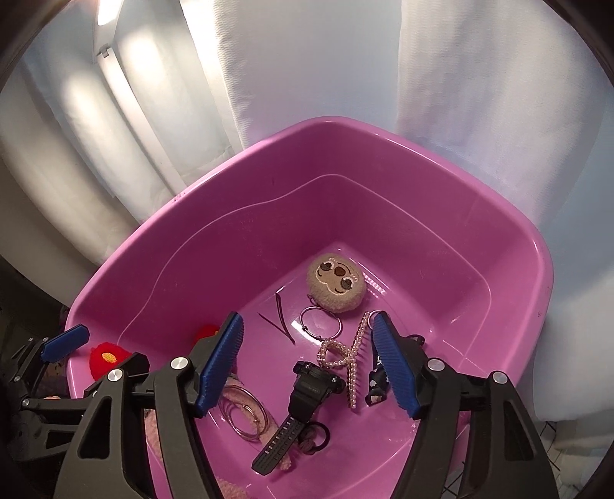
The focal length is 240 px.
Calculate the distance from the surface at column 270, row 463 to the surface at column 297, row 278.
236 mm.
closer to camera: the surface at column 144, row 131 or the surface at column 270, row 463?
The surface at column 270, row 463.
From the camera, how far is the surface at column 336, row 214?
291 mm.
Need the farther of the surface at column 316, row 404 and the surface at column 297, row 278 from the camera.
The surface at column 297, row 278.
Range to the surface at column 326, row 113?
198 mm.
the surface at column 162, row 309 further than 92 mm from cam
Yes.
I need the actual distance from the surface at column 162, row 309 to the surface at column 316, row 404, not the on-screen one.
184 mm.
